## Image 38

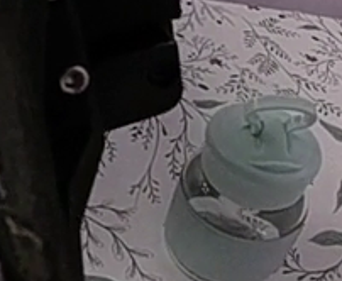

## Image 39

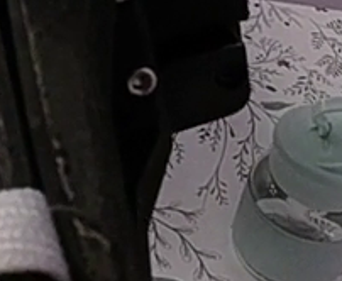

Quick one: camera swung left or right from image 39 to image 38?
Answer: right
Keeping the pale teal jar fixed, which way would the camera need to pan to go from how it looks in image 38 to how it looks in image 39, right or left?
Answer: left
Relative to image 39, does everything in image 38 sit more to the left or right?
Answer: left
